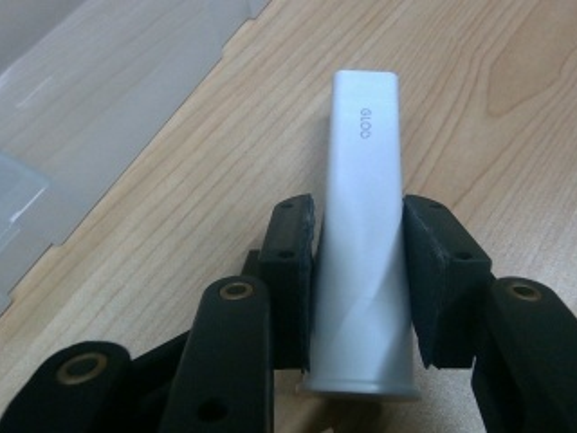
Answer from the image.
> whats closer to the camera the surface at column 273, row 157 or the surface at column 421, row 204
The surface at column 421, row 204.
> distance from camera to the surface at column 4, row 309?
Roughly 11.2 cm.
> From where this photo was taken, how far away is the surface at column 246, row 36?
Roughly 15.3 cm.
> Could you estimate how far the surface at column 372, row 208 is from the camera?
Roughly 9.3 cm.
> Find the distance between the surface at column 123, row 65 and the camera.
Roughly 14.9 cm.
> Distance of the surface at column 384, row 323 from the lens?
Roughly 8.3 cm.
